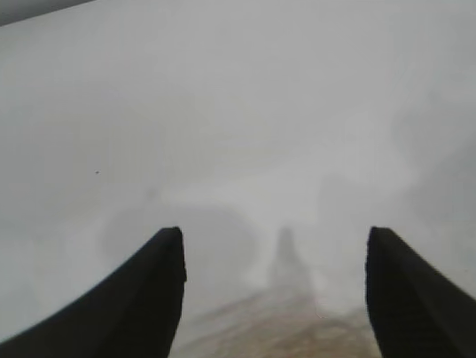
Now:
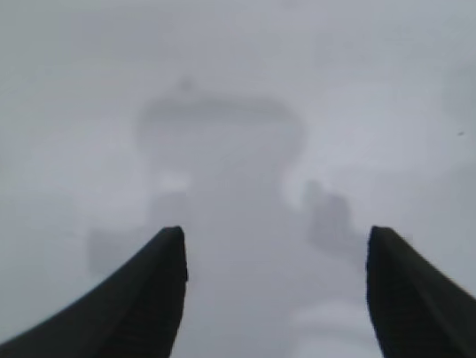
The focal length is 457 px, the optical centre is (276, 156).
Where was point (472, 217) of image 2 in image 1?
out of view
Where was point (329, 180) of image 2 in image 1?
out of view
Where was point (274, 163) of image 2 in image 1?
out of view
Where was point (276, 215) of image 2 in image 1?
out of view
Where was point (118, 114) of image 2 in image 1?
out of view
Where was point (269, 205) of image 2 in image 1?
out of view
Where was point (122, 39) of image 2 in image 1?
out of view
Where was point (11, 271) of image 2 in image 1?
out of view
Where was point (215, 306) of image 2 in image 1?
out of view
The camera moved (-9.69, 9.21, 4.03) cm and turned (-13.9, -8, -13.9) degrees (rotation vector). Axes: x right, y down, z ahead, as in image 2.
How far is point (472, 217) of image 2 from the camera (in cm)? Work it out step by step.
Match in image 1: out of view, so can't triangulate
Estimated depth ≈ 23.2 cm
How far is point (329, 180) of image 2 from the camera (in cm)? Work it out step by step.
Match in image 1: out of view, so can't triangulate
Estimated depth ≈ 23.5 cm
